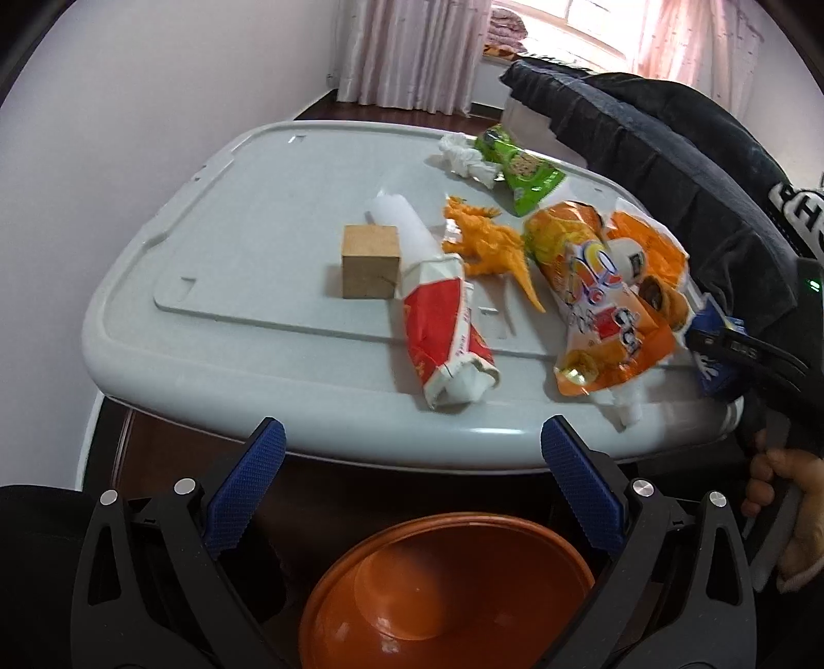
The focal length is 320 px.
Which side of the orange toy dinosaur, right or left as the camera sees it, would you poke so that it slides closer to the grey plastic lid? right
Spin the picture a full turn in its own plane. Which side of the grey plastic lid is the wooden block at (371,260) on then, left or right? right
